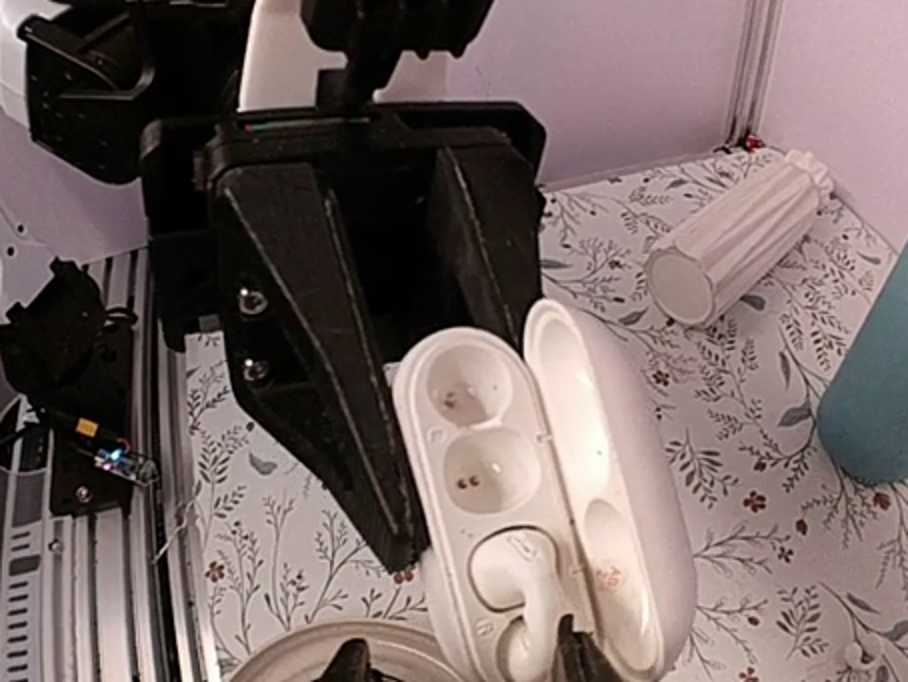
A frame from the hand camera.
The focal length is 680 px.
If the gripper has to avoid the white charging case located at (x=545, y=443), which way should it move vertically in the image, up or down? down
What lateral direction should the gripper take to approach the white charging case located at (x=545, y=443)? right
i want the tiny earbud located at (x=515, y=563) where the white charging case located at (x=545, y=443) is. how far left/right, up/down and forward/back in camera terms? 6 mm to the right, 17 mm up and 13 mm forward
